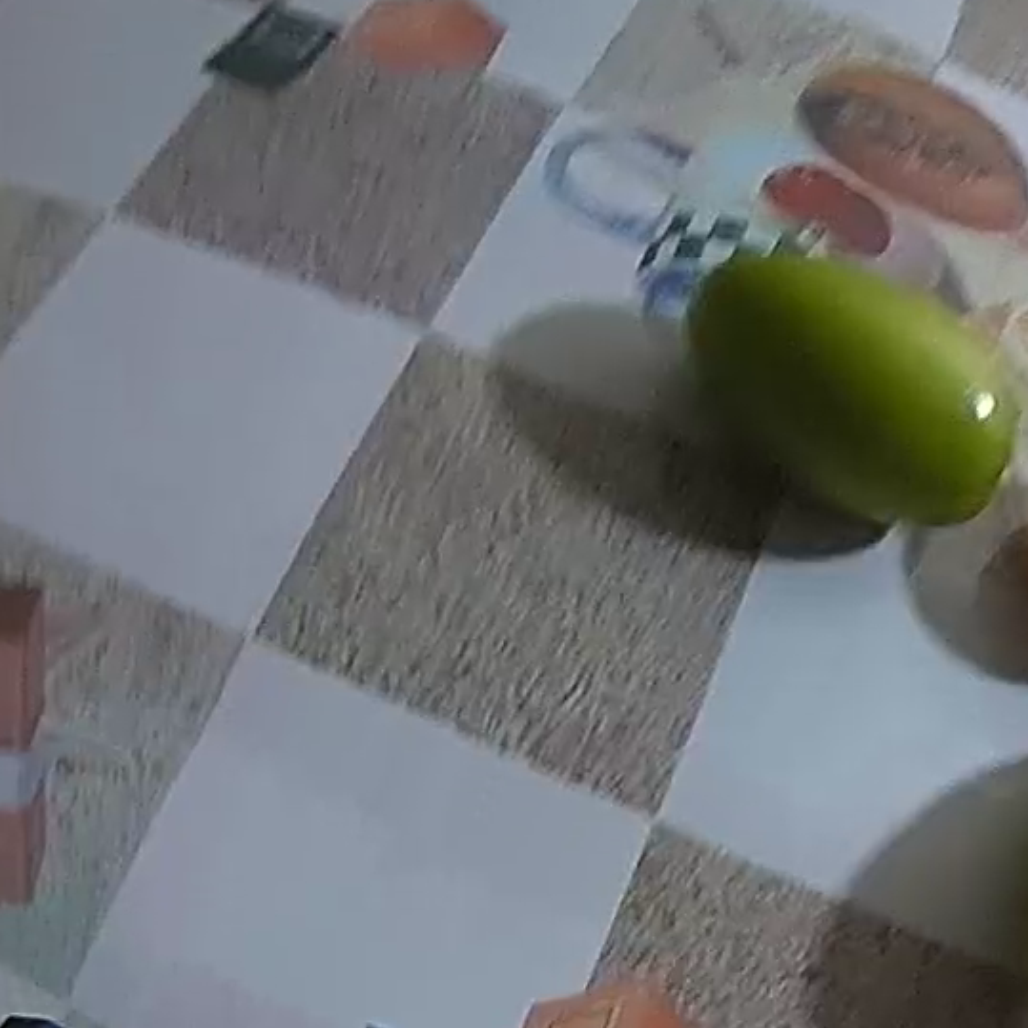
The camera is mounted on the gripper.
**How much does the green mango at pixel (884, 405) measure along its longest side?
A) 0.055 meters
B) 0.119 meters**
A

